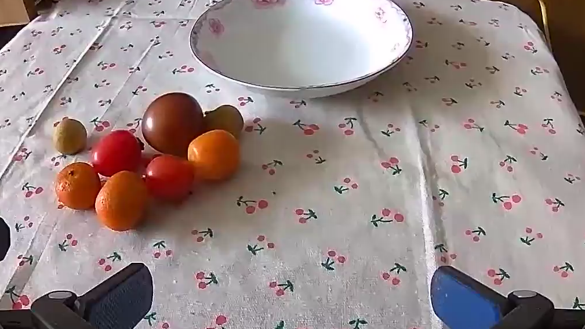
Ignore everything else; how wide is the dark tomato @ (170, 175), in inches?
roughly 1.2 inches
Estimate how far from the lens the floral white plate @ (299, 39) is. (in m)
roughly 0.379 metres
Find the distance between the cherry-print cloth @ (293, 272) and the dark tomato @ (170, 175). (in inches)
roughly 3.6 inches
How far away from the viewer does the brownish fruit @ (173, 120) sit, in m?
roughly 0.266 metres
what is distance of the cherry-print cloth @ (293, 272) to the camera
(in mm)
roughly 226 millimetres
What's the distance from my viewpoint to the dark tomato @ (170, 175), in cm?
roughly 24.9 centimetres
